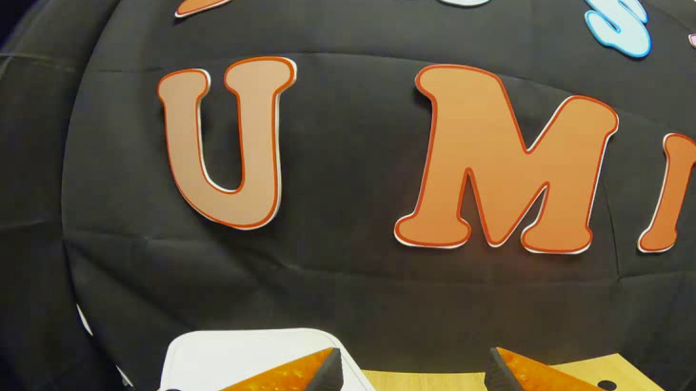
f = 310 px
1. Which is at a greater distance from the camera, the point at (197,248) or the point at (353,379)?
the point at (197,248)
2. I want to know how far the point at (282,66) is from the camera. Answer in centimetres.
40.9 cm
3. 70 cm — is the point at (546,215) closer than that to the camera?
yep
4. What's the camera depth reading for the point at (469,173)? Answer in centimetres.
45.8 cm
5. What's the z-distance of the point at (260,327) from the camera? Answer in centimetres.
64.8 cm
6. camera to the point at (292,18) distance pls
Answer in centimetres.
47.2 cm
